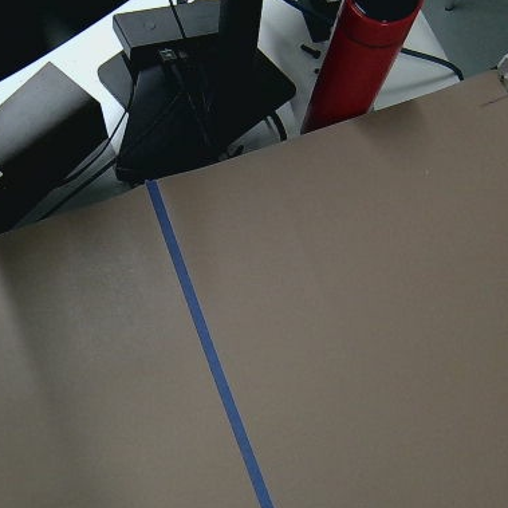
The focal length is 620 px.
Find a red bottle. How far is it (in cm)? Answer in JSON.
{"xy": [357, 51], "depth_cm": 54.1}
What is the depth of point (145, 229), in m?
0.587
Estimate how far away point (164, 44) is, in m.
0.688
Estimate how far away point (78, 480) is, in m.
0.529
